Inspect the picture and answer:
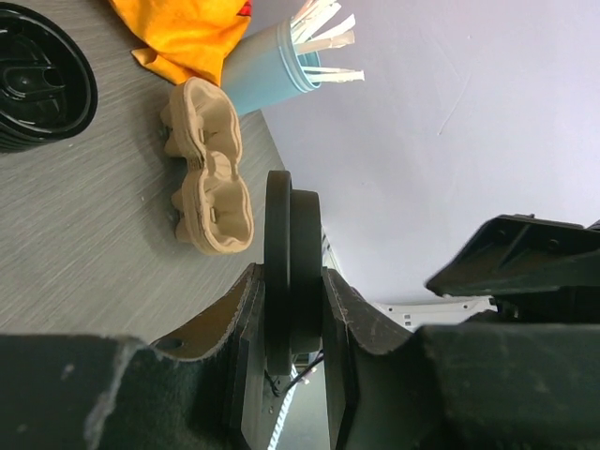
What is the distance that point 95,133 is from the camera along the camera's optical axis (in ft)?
1.23

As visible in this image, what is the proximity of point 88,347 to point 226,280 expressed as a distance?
0.51 meters

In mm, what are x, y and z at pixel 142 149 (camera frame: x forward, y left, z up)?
(428, 186, 91)

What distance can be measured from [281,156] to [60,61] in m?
0.56

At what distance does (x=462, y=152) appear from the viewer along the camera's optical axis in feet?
2.34

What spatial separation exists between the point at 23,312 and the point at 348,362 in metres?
0.32

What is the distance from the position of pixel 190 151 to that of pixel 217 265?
6.66 inches

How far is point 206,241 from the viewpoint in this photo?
411mm

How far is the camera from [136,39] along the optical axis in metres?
0.45

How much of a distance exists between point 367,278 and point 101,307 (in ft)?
2.31

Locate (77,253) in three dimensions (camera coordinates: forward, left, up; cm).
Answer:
(33.6, 20.6, -2.5)

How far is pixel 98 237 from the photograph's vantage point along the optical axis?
35.8 cm

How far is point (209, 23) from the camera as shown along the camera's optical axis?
0.46 metres

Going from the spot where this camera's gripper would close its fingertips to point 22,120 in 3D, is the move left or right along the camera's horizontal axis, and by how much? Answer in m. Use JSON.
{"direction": "left", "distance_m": 0.192}

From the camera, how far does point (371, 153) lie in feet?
2.50

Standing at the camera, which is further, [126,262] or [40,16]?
[126,262]

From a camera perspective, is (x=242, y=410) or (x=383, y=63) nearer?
(x=242, y=410)

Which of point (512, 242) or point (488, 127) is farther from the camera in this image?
point (488, 127)

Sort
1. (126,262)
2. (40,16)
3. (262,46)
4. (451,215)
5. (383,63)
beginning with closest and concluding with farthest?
(40,16) → (126,262) → (262,46) → (383,63) → (451,215)

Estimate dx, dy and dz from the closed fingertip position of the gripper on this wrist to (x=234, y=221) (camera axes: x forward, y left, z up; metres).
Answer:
(0.340, 0.084, 0.025)

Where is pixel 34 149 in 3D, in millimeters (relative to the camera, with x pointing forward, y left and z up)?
(317, 232, 67)

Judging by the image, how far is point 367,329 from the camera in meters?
0.08

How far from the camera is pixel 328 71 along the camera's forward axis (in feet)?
1.87

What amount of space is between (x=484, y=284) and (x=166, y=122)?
1.339 feet

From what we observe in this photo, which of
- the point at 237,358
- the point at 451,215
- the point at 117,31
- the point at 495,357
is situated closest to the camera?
the point at 495,357

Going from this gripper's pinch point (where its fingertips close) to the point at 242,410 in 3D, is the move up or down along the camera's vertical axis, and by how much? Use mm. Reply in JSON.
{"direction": "down", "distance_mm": 21}

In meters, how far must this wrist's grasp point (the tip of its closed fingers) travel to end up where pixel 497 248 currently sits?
0.15
